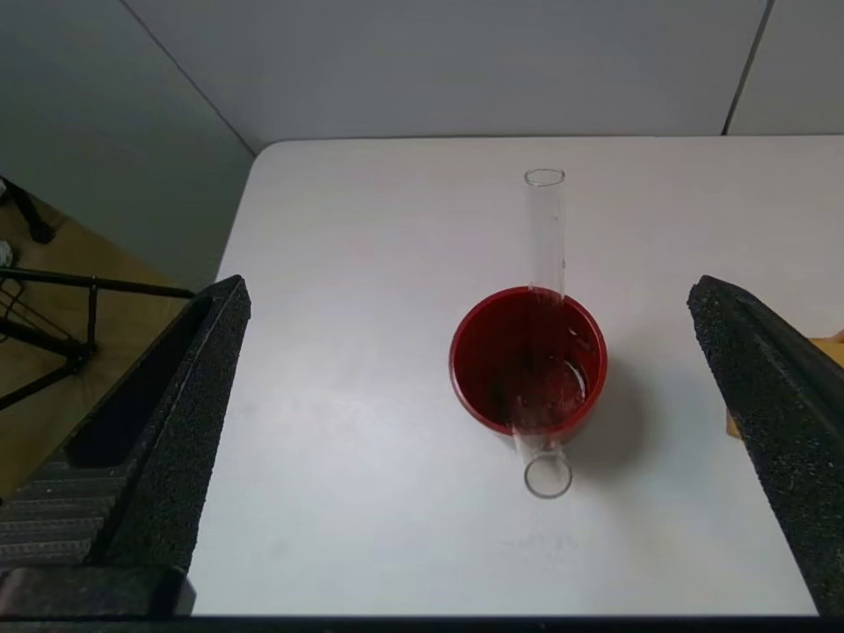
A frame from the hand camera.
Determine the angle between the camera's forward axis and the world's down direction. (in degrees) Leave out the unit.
26
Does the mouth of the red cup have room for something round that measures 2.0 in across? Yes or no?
Yes.
